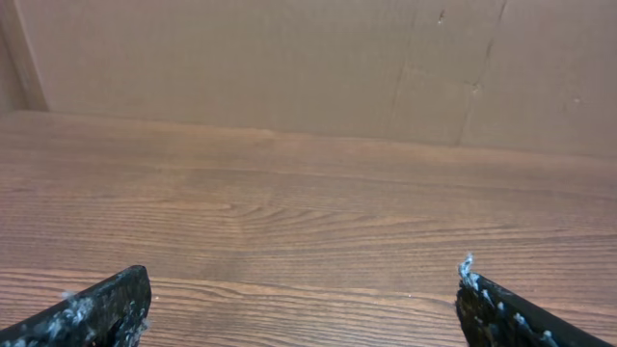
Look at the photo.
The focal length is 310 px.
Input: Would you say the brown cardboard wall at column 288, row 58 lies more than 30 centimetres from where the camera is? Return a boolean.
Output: True
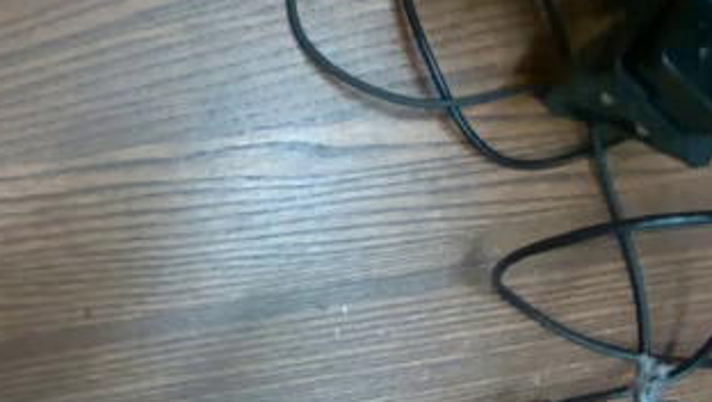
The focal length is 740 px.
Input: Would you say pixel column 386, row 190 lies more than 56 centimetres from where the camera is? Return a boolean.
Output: False
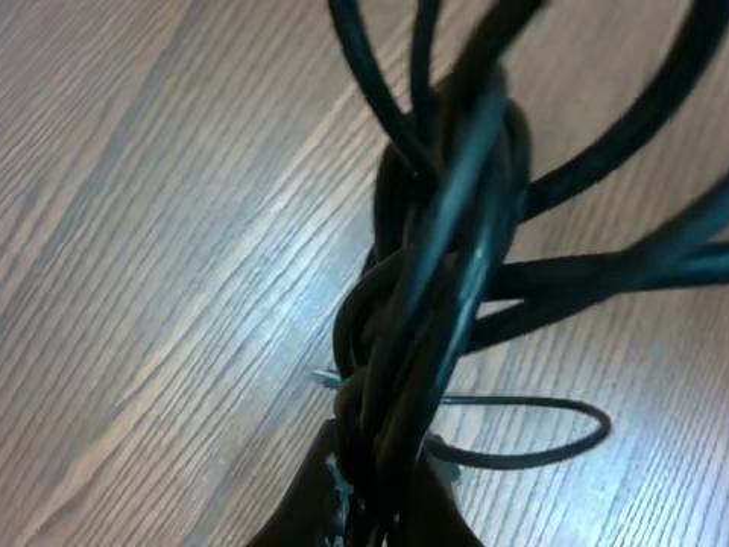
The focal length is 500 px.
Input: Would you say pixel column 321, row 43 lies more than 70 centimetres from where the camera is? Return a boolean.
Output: False
